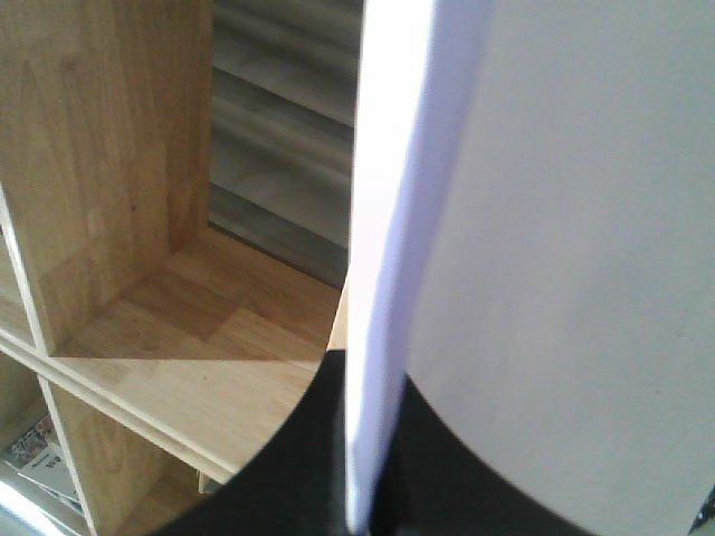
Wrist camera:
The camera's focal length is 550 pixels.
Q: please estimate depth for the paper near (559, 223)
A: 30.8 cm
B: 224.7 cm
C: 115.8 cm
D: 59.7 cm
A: A
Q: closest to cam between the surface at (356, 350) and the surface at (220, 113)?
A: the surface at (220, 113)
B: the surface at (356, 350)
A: B
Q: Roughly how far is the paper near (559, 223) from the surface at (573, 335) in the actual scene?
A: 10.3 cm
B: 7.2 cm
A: B
